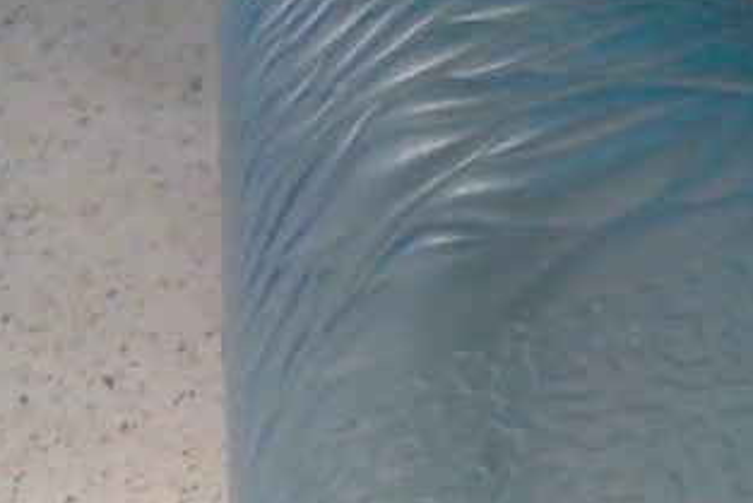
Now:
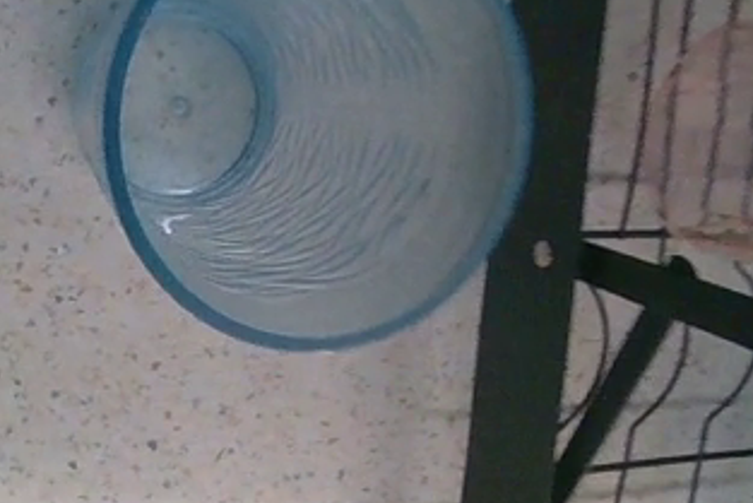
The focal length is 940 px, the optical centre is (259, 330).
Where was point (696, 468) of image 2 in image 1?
hidden
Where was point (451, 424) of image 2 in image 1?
hidden
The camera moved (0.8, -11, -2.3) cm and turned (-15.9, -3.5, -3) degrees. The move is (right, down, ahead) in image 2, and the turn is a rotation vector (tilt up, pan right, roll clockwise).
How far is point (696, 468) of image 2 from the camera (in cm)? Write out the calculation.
Match in image 1: hidden, so can't triangulate
Depth by eye ~ 39.5 cm
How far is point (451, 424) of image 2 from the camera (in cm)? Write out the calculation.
Match in image 1: hidden, so can't triangulate
Depth by eye ~ 35.9 cm
